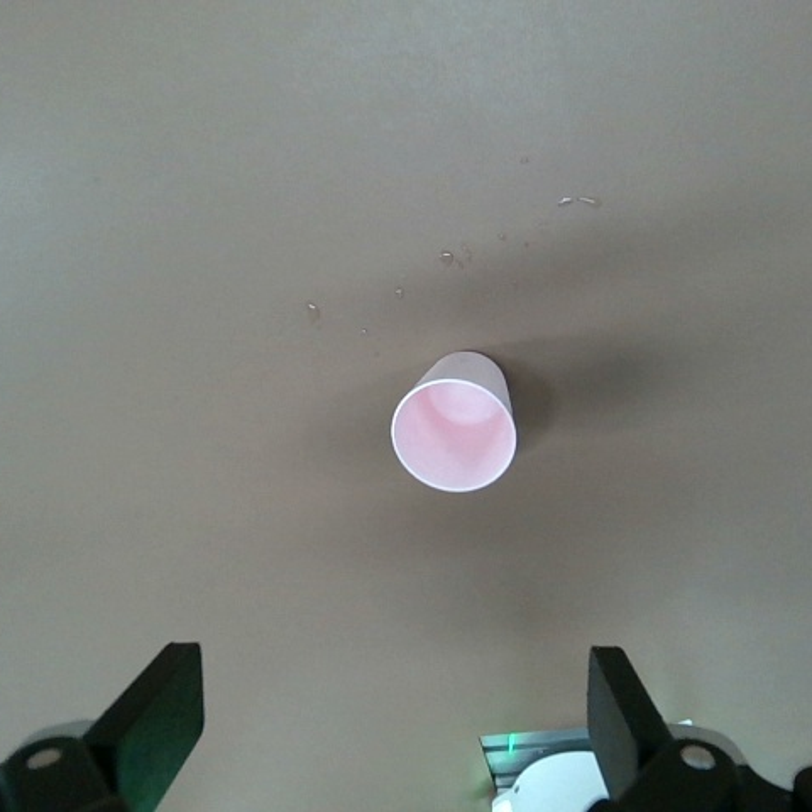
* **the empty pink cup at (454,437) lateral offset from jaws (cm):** 2.0 to the right
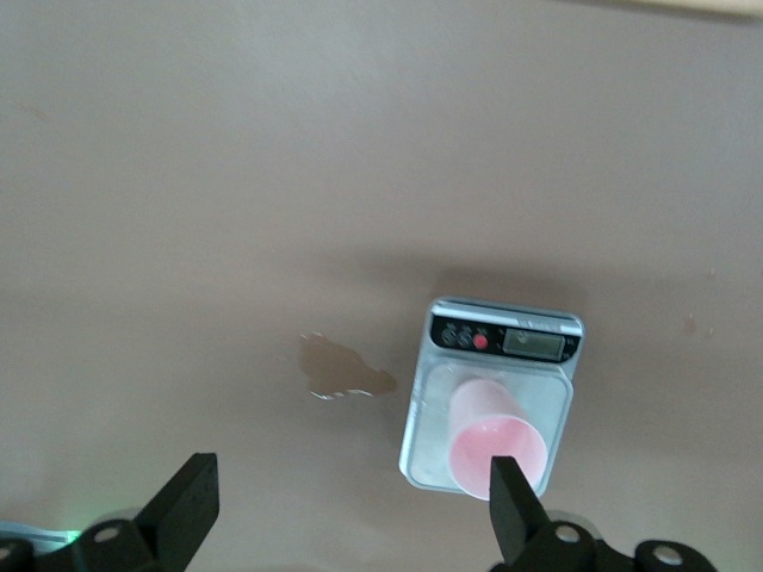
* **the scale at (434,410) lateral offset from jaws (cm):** 5.6 to the right
